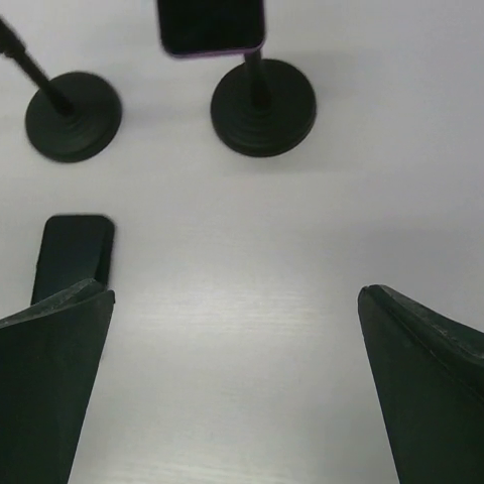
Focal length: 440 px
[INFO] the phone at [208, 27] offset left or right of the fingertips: left by 1.9 centimetres
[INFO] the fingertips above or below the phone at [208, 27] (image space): below
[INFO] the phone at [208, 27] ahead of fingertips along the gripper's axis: 20.0 centimetres
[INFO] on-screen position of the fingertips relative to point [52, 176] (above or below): below
